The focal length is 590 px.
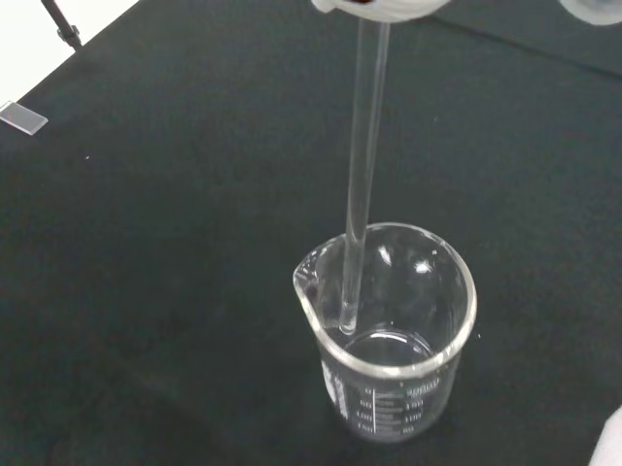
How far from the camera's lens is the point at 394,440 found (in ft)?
0.965

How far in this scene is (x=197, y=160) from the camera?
0.422 metres

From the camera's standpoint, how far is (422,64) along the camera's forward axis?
1.507 ft

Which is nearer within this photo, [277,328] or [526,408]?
[526,408]

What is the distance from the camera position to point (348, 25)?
1.624ft

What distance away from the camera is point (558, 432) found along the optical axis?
29.4cm

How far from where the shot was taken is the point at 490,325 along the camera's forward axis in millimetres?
329

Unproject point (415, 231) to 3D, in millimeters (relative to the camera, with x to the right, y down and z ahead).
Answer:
(43, -1, 251)

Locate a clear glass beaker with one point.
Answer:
[395, 329]

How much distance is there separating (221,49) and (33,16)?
756mm

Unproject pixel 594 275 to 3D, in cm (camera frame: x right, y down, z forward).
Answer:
(16.0, 2.4, 34.2)

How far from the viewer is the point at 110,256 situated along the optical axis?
38.0 centimetres

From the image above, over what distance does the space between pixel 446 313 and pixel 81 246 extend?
246 millimetres

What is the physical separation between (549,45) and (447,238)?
0.201 meters

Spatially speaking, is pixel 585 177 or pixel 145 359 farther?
pixel 585 177

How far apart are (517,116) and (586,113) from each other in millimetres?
46

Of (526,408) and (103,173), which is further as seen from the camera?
(103,173)

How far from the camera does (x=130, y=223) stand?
394 mm

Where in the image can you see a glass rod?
[362,166]
